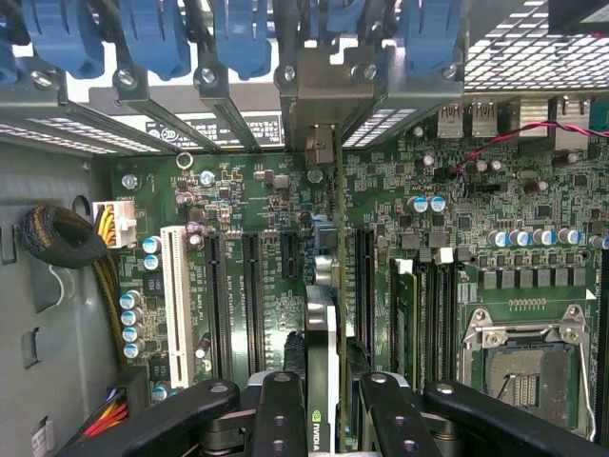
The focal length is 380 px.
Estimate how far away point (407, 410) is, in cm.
8.8
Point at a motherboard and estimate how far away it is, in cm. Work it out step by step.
Pixel: (474, 267)
Edges: (120, 274), (600, 288)
Size in pixels = √((600 − 120)² + (288 − 274)²) = 480 px
Real size ≈ 27.7 cm
Distance from the camera = focal length × real size ÷ size in pixels = 380 × 27.7 ÷ 480 = 21.9 cm
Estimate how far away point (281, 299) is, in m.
0.212
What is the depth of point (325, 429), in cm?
14.1
